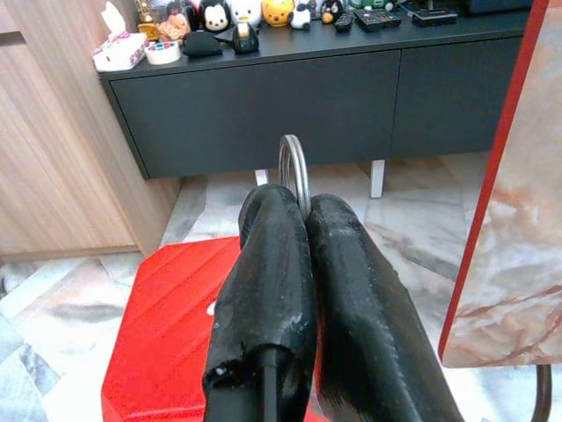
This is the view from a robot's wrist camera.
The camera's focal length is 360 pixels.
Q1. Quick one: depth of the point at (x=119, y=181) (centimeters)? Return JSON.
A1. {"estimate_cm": 101.7}

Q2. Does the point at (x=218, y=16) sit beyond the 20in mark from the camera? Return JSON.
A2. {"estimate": true}

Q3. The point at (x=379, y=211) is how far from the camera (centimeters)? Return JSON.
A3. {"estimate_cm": 123.3}

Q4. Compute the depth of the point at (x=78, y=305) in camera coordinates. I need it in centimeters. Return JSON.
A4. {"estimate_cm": 106.6}

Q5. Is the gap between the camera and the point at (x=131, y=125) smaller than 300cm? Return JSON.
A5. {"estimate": true}

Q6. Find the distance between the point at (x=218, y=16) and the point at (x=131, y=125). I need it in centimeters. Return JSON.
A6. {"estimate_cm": 45.1}

